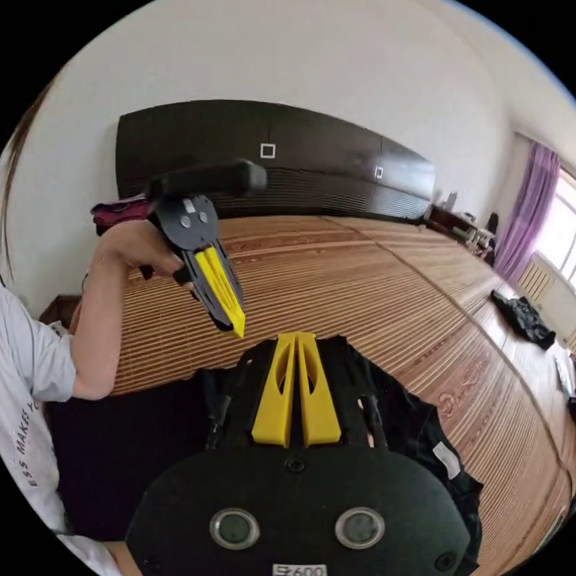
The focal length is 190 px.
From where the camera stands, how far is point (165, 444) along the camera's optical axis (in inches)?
9.20

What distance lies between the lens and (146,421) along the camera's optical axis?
258 mm

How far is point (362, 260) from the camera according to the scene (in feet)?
2.70

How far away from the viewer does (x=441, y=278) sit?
0.80 m

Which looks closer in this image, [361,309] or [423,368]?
[423,368]

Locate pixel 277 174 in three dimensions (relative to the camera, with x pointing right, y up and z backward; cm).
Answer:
(-8.1, 82.1, -126.6)

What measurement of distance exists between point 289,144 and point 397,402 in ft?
5.06

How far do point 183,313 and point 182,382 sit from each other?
0.22 meters

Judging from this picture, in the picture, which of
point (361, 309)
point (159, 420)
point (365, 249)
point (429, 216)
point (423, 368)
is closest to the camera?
point (159, 420)

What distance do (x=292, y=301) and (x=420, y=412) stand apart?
45.2cm

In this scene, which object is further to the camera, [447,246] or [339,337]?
[447,246]

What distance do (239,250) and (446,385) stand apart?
0.88m

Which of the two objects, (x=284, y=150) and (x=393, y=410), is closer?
(x=393, y=410)

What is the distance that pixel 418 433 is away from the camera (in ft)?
0.85

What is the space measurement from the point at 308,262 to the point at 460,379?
0.67 m

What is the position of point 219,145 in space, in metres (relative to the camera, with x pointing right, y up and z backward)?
(-0.453, 0.952, -1.040)

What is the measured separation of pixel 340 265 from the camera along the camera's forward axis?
767mm

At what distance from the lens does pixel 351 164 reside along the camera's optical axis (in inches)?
54.68

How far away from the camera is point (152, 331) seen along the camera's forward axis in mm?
443

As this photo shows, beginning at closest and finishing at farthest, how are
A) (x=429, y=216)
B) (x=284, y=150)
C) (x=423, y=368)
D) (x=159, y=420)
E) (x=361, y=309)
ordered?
(x=159, y=420) → (x=423, y=368) → (x=361, y=309) → (x=284, y=150) → (x=429, y=216)

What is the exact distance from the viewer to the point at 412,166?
5.166 feet

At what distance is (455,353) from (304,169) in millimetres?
1451

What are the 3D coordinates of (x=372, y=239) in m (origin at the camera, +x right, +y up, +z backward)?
(0.494, 0.298, -1.057)
